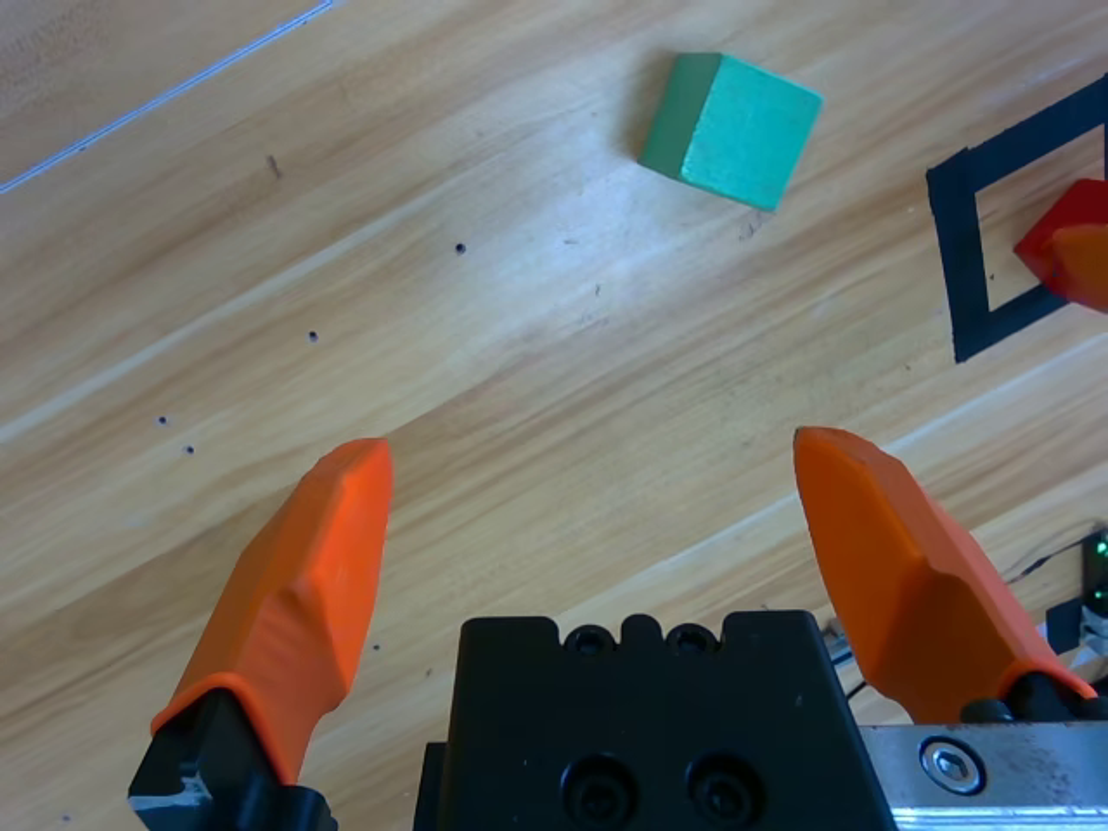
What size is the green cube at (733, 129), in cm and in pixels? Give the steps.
Physical size ≈ 5.3 cm
Edges: (662, 102), (799, 155)
Apparent size = sqrt((799 - 662)^2 + (155 - 102)^2) = 147 px
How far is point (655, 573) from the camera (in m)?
0.362
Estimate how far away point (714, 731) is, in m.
0.069
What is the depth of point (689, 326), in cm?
29.8
